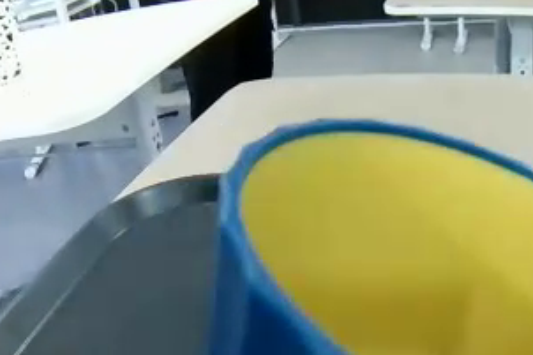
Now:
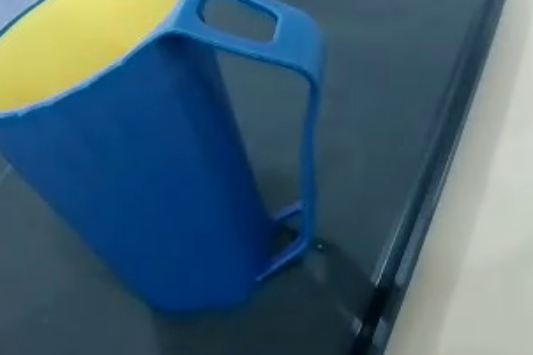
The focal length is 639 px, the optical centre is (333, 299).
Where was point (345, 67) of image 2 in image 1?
hidden
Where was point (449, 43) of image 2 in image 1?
out of view
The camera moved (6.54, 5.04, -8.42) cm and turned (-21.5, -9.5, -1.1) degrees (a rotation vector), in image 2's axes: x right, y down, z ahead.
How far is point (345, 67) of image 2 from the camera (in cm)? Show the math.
In image 1: hidden, so can't triangulate
Estimated depth ~ 31.2 cm
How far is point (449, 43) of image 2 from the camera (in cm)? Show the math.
In image 1: out of view, so can't triangulate
Estimated depth ~ 30.7 cm
